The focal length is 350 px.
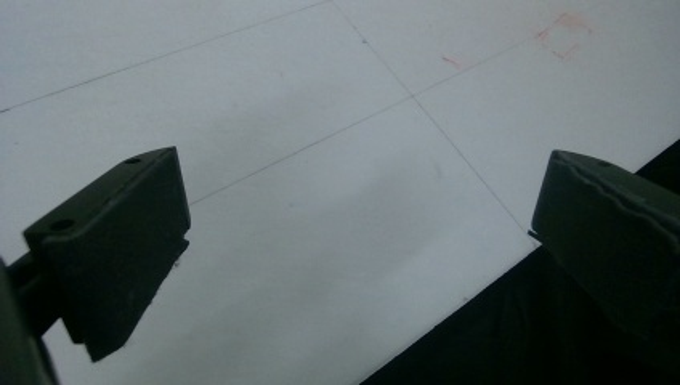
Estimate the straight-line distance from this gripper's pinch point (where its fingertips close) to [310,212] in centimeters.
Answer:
6.9

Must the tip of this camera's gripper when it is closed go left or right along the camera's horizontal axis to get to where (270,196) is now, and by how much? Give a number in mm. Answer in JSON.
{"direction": "left", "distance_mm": 39}

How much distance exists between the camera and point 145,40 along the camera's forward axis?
20.3cm

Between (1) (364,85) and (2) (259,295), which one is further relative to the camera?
(1) (364,85)

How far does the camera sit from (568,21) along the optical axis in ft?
0.838

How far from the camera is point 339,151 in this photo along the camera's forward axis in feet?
0.617

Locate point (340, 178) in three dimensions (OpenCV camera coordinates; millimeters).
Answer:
(0, -7, 182)

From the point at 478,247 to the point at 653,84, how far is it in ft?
0.627

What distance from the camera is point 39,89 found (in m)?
0.182

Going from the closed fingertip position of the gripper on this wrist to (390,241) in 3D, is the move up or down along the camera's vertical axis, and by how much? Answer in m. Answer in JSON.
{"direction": "down", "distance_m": 0.029}

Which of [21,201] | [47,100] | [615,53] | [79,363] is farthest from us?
[615,53]

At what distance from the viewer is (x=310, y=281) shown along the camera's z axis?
159 millimetres

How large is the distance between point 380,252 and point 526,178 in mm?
97

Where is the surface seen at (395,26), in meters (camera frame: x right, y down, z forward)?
(0.037, -0.111, 0.232)

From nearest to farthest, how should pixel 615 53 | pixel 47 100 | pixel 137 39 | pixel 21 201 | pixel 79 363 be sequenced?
pixel 79 363 → pixel 21 201 → pixel 47 100 → pixel 137 39 → pixel 615 53

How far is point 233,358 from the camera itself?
0.468 ft

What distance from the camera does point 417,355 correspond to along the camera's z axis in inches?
5.95

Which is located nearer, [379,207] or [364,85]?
[379,207]

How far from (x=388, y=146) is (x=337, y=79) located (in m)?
0.053

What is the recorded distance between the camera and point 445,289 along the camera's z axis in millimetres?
165

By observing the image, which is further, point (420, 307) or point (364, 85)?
point (364, 85)

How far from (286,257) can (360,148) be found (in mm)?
71

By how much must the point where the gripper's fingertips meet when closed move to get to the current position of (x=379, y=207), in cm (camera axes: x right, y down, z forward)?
(1.5, 1.2, 7.0)

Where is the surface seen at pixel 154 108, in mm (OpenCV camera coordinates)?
(-99, -45, 186)

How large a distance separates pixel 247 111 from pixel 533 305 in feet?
0.578

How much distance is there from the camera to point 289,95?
0.654ft

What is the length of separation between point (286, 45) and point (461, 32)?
120mm
